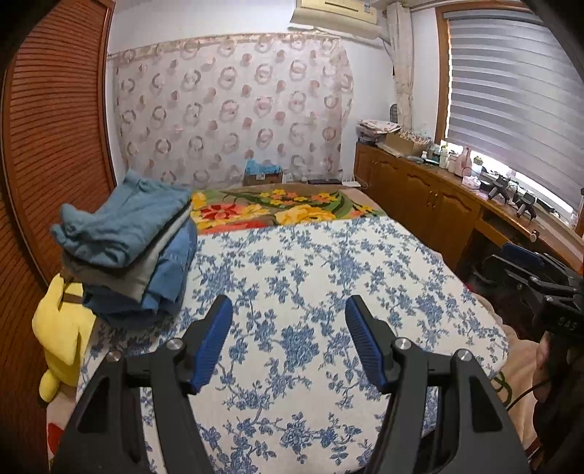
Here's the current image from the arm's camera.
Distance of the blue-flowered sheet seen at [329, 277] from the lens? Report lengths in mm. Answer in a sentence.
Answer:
The camera is separated from the blue-flowered sheet seen at [329, 277] by 380 millimeters.
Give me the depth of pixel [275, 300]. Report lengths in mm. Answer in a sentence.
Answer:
From where the picture was taken, pixel [275, 300] is about 333 millimeters away.
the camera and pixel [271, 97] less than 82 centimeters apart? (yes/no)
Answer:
No
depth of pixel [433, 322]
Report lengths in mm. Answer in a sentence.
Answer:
The estimated depth of pixel [433, 322] from the camera is 288 millimeters.
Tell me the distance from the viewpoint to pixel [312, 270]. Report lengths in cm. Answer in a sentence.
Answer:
Measured from the camera, pixel [312, 270] is 39.5 centimeters away.
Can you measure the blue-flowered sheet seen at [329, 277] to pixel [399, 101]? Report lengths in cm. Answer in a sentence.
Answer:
The actual distance between the blue-flowered sheet seen at [329, 277] and pixel [399, 101] is close to 216.8 centimeters.
